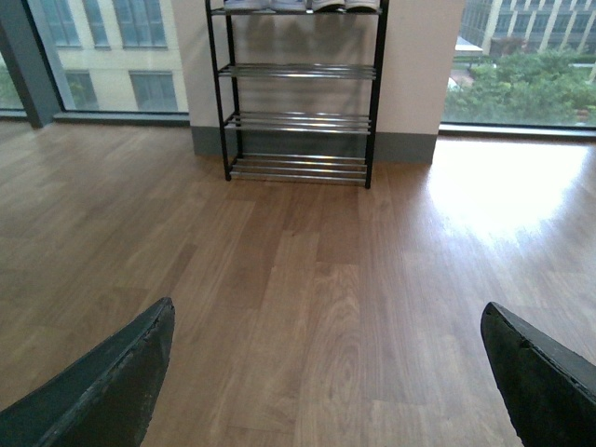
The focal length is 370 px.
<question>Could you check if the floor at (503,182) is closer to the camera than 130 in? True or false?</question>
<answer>True</answer>
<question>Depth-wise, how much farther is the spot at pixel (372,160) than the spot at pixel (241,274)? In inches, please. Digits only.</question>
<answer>16.9</answer>
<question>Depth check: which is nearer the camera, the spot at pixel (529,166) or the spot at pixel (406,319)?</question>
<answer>spot at pixel (406,319)</answer>
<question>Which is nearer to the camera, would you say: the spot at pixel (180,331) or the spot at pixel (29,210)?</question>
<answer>spot at pixel (180,331)</answer>
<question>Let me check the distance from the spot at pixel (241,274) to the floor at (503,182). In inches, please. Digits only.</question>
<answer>41.0</answer>
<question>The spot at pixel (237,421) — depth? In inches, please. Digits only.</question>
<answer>23.8</answer>
